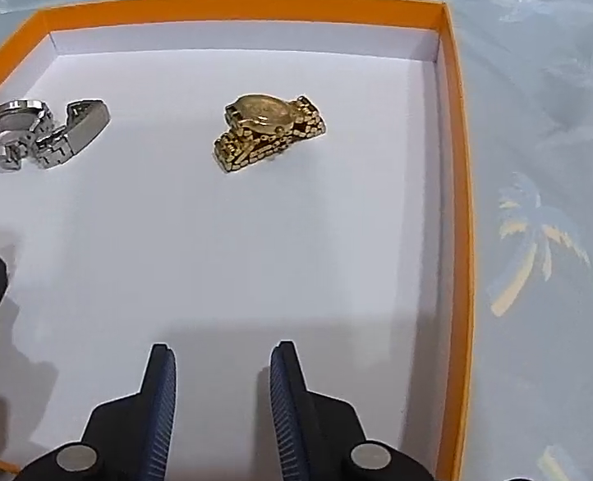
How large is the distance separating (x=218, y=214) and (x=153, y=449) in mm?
100

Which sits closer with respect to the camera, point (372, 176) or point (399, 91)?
point (372, 176)

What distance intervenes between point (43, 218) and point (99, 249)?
0.032 m

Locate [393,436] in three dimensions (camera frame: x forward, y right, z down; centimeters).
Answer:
(12.5, 2.6, 5.1)

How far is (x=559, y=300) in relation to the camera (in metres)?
0.145

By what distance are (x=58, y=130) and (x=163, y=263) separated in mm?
83

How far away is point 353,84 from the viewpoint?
20.8 centimetres

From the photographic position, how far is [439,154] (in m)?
0.184

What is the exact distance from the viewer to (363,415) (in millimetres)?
130

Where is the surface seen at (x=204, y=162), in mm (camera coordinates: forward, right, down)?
(187, -34, -29)

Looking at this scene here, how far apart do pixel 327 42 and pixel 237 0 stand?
0.045 meters

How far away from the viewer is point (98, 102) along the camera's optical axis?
199mm

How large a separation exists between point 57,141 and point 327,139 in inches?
4.29

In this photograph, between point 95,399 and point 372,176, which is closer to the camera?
point 95,399

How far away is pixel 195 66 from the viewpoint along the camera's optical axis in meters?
0.224

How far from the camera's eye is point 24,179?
19.0 cm

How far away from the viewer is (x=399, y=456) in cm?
7.9

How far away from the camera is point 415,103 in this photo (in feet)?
0.655

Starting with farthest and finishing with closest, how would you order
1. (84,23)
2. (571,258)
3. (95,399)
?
(84,23)
(571,258)
(95,399)

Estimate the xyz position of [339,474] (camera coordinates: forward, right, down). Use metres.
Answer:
(0.078, 0.008, 0.039)

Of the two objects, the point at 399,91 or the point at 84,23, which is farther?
the point at 84,23

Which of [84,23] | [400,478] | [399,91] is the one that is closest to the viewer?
[400,478]

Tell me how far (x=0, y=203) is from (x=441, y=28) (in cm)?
20.0
